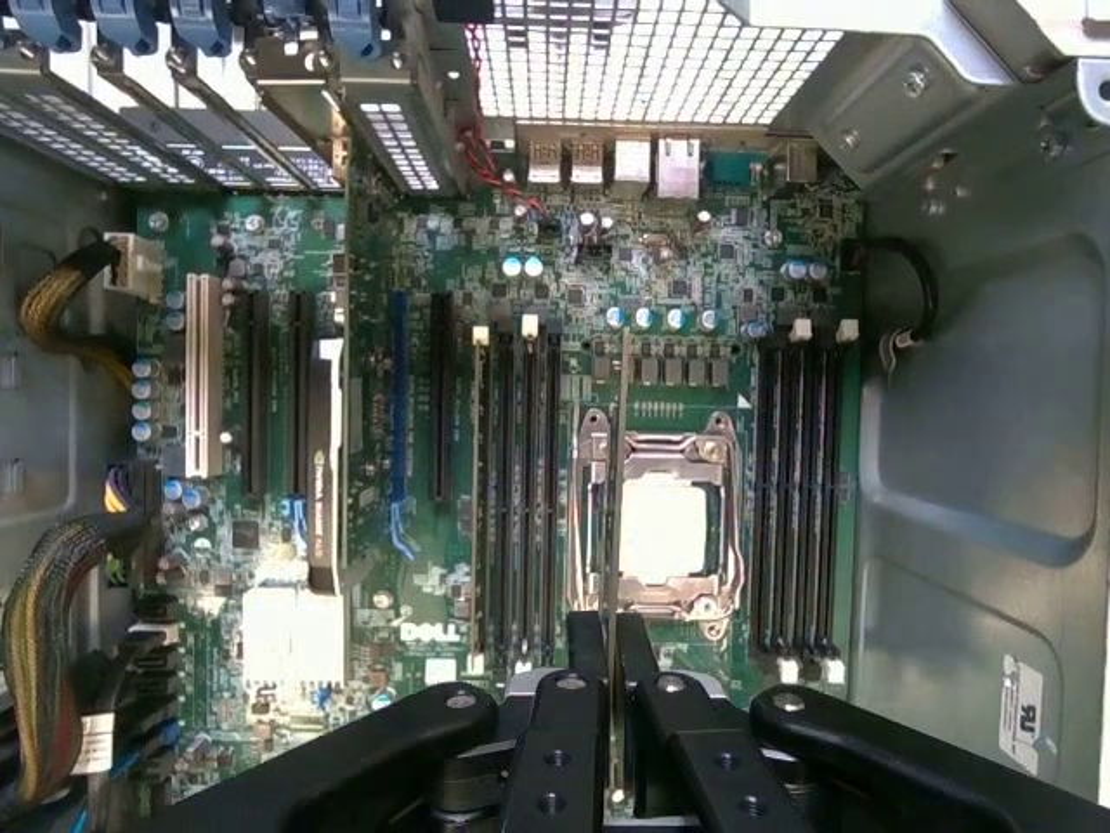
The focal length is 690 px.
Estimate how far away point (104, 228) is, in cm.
28.7
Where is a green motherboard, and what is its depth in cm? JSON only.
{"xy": [460, 346], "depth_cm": 30.2}
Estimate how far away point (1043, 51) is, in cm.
16.0
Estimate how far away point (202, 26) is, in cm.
18.1
